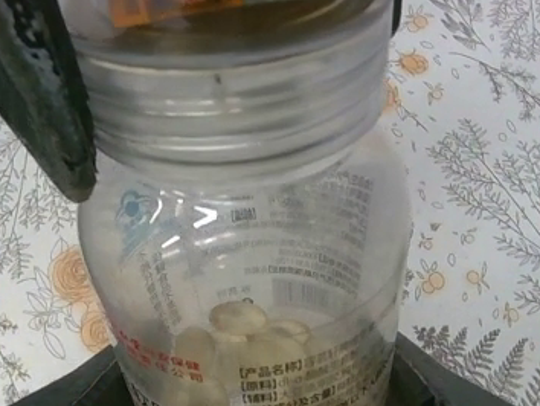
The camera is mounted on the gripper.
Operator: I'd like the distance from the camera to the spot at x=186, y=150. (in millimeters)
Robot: Roughly 69mm from the viewpoint.
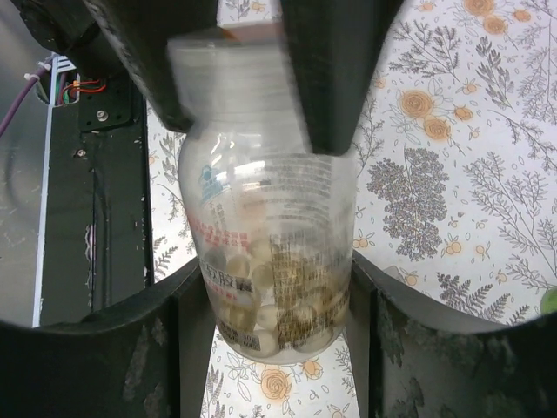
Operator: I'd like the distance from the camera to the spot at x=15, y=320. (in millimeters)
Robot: Roughly 369mm from the viewpoint.
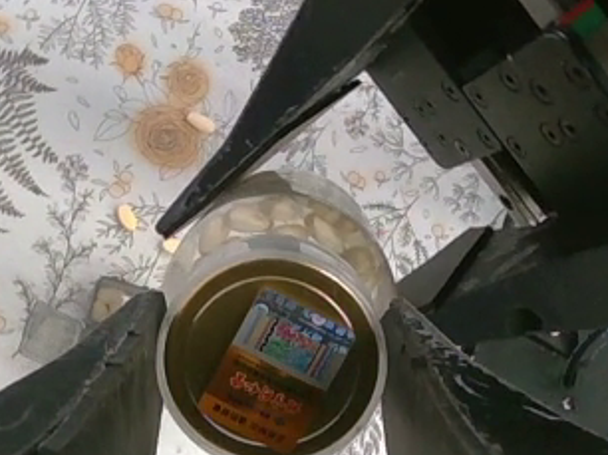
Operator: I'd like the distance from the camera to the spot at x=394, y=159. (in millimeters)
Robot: Roughly 540mm from the viewpoint.
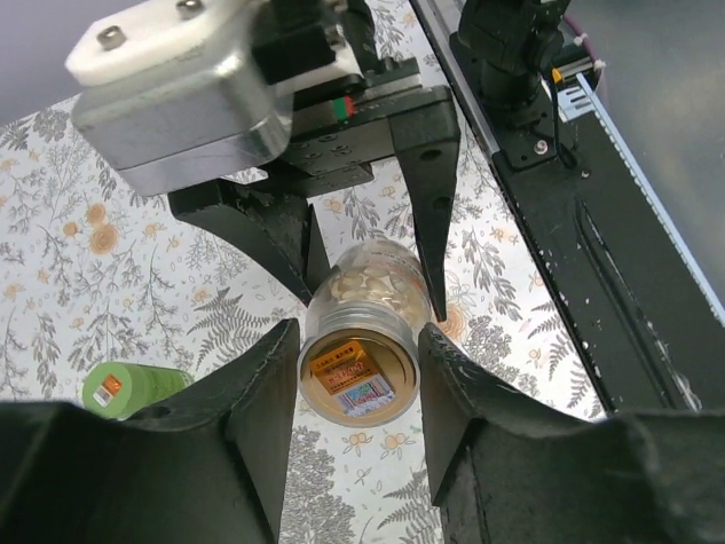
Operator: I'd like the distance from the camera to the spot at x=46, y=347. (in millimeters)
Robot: Roughly 535mm from the viewpoint.
